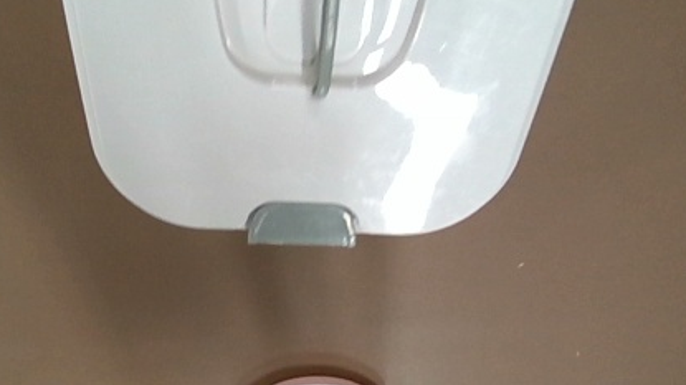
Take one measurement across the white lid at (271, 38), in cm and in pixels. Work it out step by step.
True size ~ 23.3 cm
Endpoints: (70, 38), (559, 38)
Size in pixels = 559 - 70 = 489 px
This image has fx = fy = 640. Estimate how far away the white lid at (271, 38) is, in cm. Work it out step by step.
Depth = focal length * true size / size in pixels = 640 * 23.3 / 489 = 30.5 cm
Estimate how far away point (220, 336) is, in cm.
68.3
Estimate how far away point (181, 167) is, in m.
0.351
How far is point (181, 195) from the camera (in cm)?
36.4
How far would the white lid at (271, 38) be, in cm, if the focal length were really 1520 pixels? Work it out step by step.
Depth = focal length * true size / size in pixels = 1520 * 23.3 / 489 = 72.4 cm
